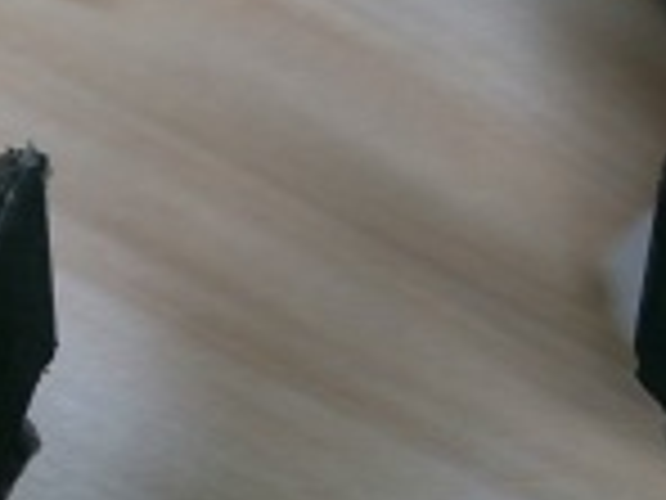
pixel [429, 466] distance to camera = 6.3 in
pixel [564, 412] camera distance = 6.4 in
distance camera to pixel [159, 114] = 6.0 in
